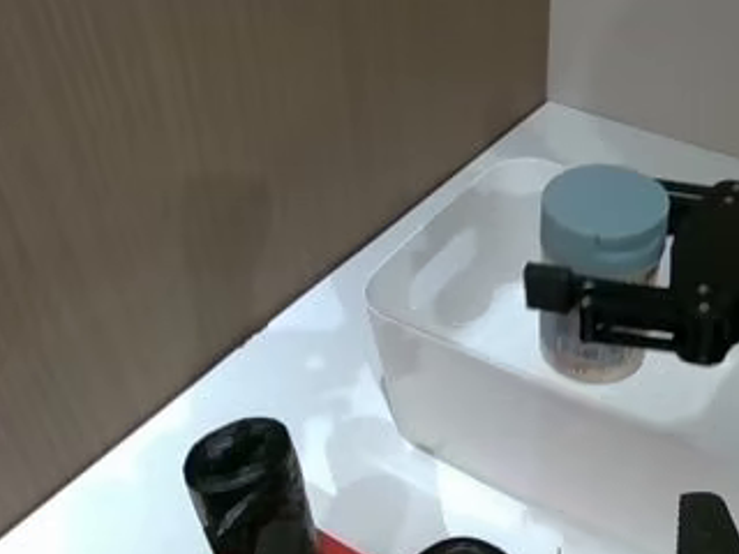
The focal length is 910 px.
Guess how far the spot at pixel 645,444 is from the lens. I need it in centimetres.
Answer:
around 45.1 centimetres
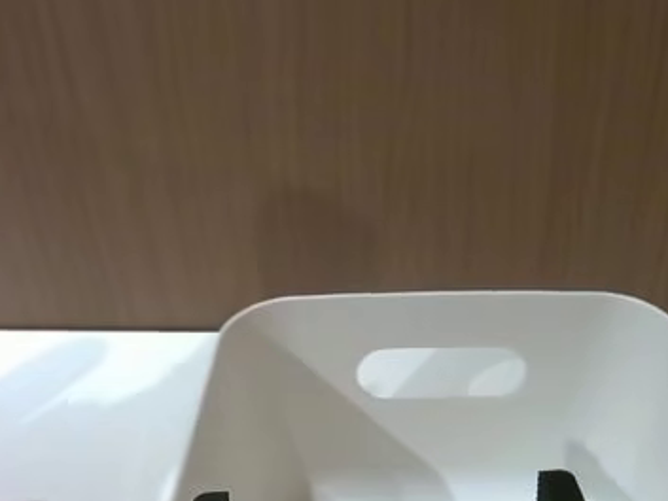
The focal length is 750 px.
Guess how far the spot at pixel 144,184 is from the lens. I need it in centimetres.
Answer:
around 46.0 centimetres
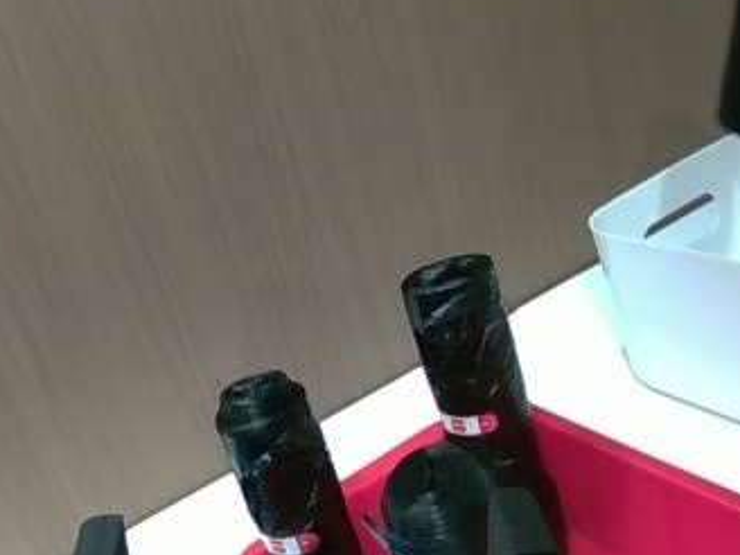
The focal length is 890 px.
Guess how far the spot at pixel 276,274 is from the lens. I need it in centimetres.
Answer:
around 61.9 centimetres
